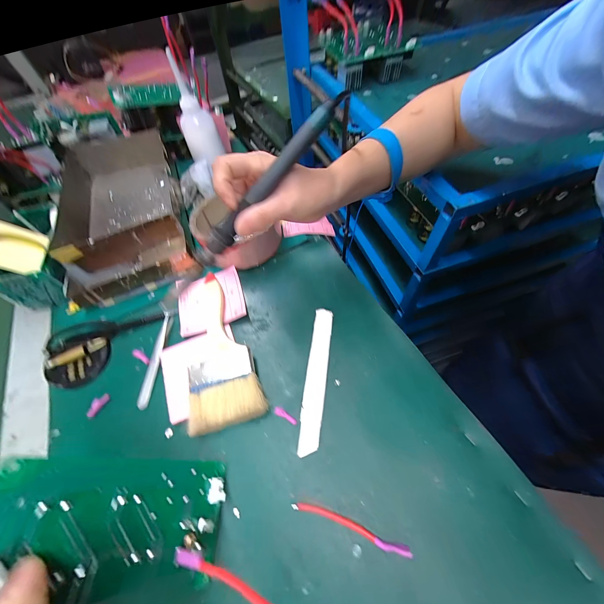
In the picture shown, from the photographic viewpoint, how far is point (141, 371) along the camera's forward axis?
0.986 feet

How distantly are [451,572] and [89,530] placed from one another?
0.838 ft

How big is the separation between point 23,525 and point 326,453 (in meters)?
0.21

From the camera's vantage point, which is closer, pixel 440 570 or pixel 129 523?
pixel 129 523

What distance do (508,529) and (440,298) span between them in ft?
1.21

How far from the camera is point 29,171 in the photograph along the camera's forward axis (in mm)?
409

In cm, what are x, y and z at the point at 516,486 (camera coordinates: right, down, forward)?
(18.6, 16.0, 22.1)

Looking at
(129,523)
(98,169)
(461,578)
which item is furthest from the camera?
(98,169)

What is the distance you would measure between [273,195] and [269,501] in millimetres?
268

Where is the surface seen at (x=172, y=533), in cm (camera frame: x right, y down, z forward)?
(-9.4, 16.9, 18.6)

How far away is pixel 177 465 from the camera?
200mm

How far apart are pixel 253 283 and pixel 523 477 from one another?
0.34 meters

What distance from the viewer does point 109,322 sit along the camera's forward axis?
33.6 cm

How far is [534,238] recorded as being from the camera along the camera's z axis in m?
0.42

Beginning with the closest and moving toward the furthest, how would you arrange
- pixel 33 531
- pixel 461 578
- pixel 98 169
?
pixel 33 531 < pixel 461 578 < pixel 98 169

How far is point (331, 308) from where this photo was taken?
1.072ft

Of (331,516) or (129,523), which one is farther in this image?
(331,516)

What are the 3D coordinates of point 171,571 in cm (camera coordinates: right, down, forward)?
(-9.1, 18.8, 17.8)

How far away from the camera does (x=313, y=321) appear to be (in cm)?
32.0

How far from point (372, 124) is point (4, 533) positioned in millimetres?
618

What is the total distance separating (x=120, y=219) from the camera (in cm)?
43.3

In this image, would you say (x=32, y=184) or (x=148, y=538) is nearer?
(x=148, y=538)

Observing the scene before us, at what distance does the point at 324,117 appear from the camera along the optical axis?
18.1 cm
